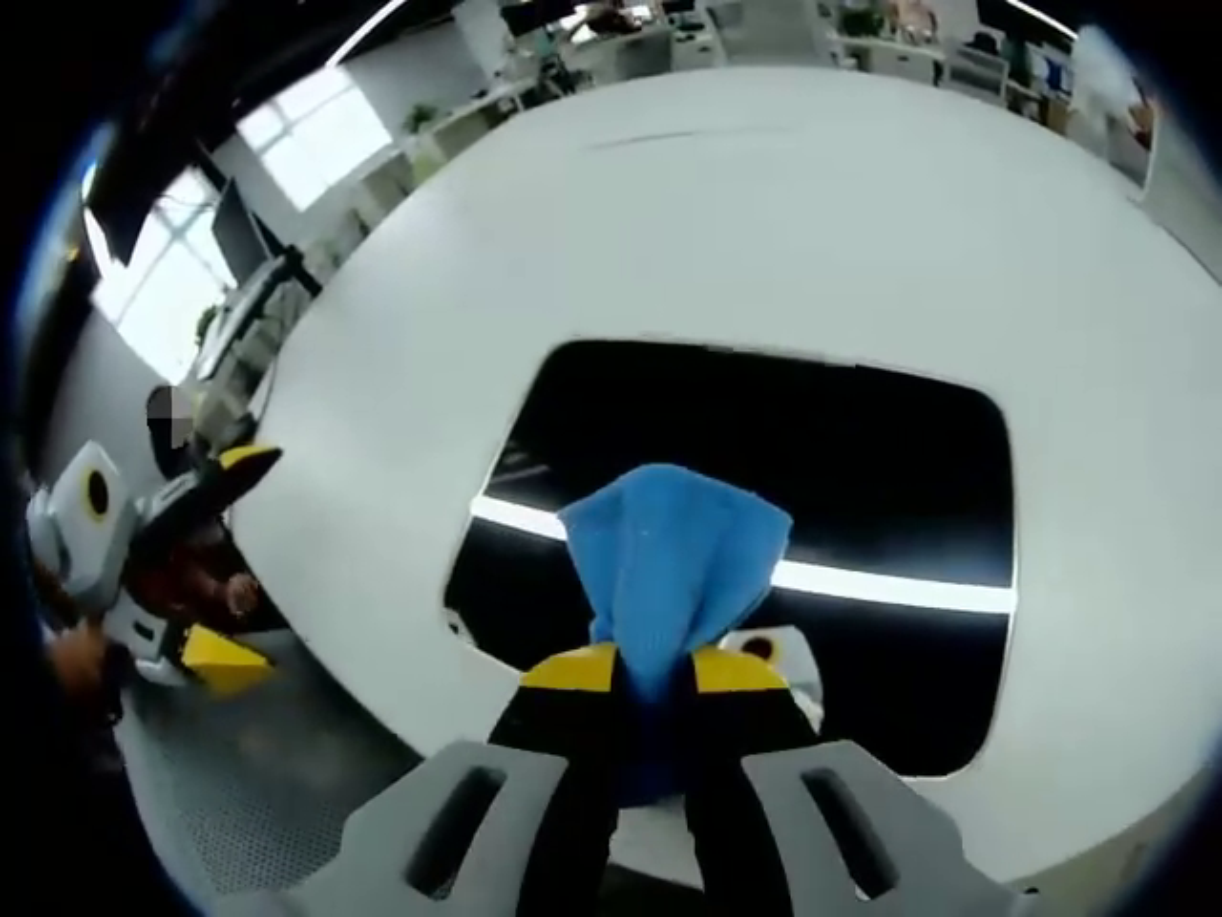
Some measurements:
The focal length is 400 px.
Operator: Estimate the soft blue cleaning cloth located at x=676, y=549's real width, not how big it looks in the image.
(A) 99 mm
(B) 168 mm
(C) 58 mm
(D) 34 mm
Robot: (C)
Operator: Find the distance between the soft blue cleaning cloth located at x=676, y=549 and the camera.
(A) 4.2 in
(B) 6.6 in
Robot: (A)
